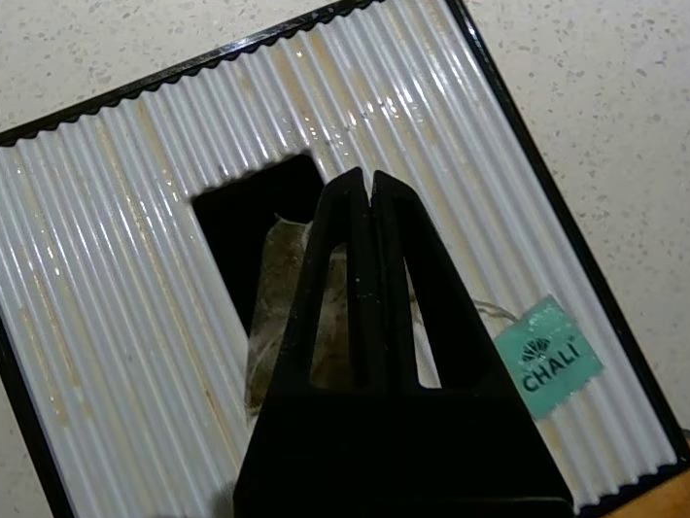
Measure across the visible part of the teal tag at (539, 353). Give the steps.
Actual size ≈ 1.9 cm
Opposite edges: (515, 322), (571, 392)
Apparent size = sqrt((571 - 515)^2 + (392 - 322)^2) = 90 px
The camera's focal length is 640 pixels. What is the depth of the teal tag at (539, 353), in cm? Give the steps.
Distance = focal length * actual size / apparent size = 640 * 1.9 / 90 = 13.5 cm
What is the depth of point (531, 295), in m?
0.143
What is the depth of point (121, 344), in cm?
13.7
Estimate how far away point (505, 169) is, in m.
0.148
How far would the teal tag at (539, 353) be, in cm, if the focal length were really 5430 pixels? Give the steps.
Distance = focal length * actual size / apparent size = 5430 * 1.9 / 90 = 114.6 cm
